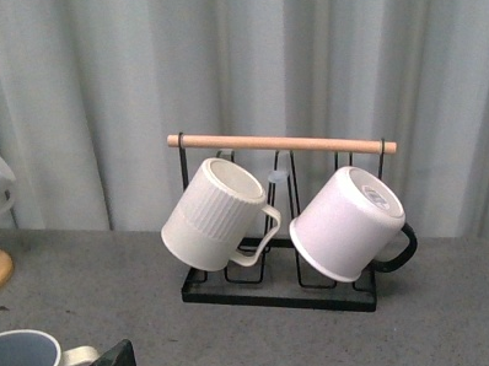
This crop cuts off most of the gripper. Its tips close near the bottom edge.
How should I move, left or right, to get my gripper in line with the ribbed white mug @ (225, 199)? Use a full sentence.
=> Relative to the end effector, the ribbed white mug @ (225, 199) falls on the left.
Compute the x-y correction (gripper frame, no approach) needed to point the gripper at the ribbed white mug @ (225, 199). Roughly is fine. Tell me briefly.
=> Shift 7 cm to the left and 13 cm down.
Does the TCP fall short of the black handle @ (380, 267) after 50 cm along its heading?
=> No.
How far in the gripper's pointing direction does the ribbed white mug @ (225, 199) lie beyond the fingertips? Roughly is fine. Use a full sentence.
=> In the gripper's forward direction, the gap from the tips to the ribbed white mug @ (225, 199) measures 36 cm.
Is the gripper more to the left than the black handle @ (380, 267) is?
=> Yes.
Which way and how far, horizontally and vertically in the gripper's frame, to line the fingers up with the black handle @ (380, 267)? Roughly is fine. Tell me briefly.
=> Move 9 cm to the right and 22 cm down.
